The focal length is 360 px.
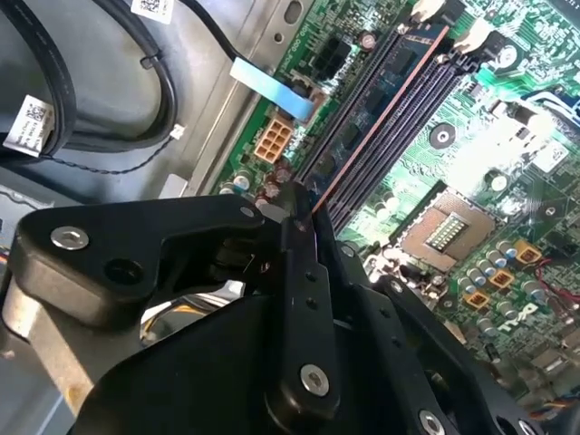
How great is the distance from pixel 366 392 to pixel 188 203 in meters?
0.063

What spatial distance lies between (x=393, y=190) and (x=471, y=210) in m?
0.043

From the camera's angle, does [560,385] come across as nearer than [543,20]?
No

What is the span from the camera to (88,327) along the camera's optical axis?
0.214 ft

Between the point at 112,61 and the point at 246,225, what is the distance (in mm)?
121

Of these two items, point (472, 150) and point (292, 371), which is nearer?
point (292, 371)

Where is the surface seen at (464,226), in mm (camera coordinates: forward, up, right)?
(188, -5, 92)

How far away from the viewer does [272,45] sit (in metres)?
0.157

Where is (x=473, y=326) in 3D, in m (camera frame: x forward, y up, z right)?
(0.224, -0.069, 0.116)

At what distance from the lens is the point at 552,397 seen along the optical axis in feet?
0.717

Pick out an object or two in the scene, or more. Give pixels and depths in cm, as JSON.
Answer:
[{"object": "thin RAM stick", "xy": [381, 118], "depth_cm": 14.0}]

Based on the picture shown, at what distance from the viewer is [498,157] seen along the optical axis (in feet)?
0.559

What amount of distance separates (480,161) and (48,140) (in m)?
0.199

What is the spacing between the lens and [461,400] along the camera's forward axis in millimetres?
84

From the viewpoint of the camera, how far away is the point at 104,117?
0.179 m

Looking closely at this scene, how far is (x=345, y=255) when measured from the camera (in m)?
0.120

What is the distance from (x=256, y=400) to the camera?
0.063 meters

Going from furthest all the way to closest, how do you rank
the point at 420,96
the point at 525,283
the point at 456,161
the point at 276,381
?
the point at 525,283 > the point at 456,161 > the point at 420,96 > the point at 276,381
